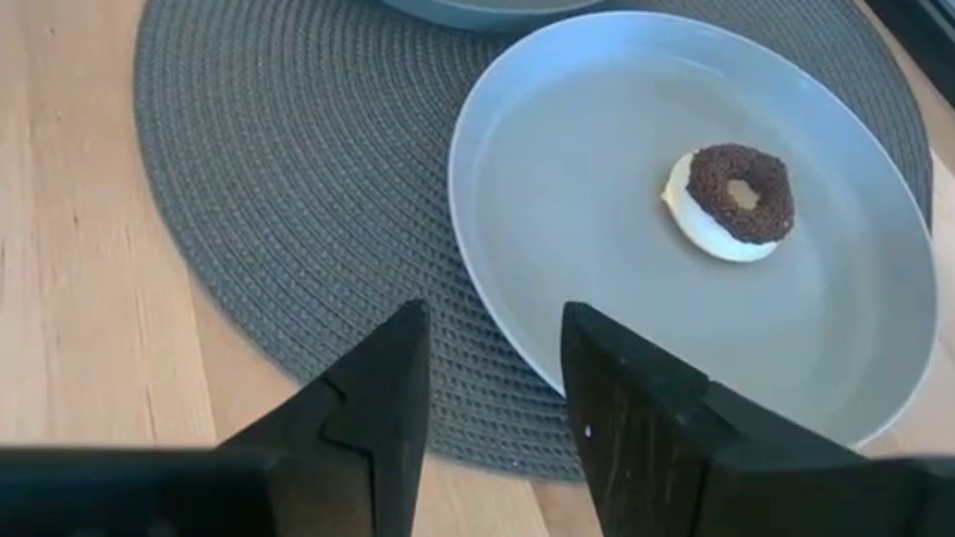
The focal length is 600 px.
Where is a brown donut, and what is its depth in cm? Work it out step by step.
Location: (725, 164)
Edge pixels: (690, 194), (792, 194)
Apparent span = 792 - 690 = 102 px
Physical span ≈ 4.1 cm
Depth = focal length × physical span / apparent span = 600 × 4.1 / 102 = 24.1 cm
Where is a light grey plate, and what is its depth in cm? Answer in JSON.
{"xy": [626, 87], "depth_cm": 27.6}
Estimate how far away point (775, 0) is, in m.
0.325
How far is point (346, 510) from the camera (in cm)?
5.5
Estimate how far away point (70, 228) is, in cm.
21.3
